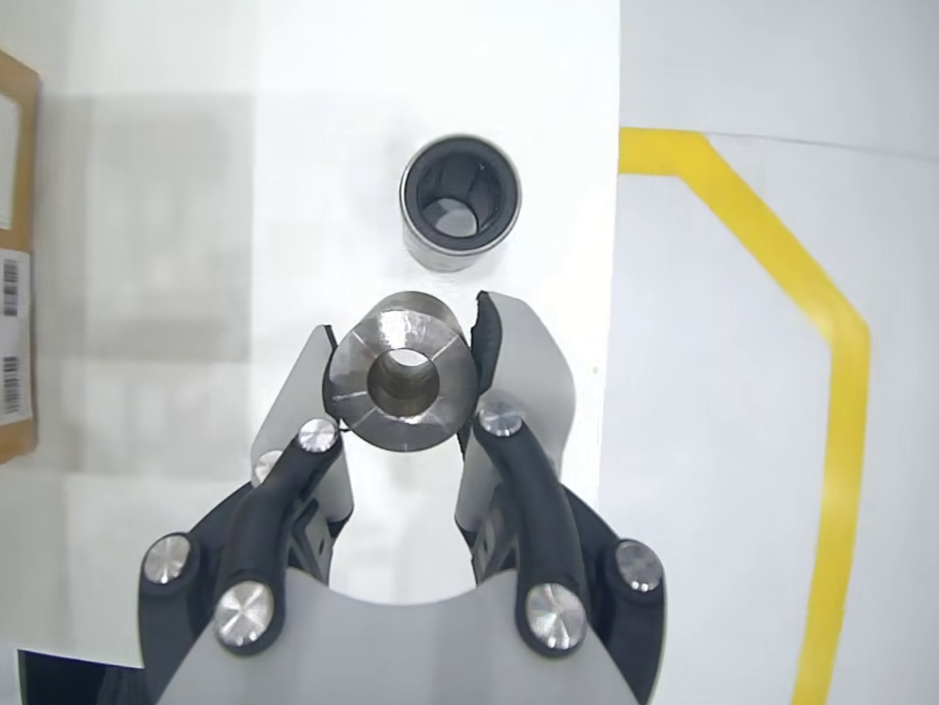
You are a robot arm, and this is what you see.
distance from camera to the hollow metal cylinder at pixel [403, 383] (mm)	106
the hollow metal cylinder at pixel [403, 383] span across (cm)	3.8
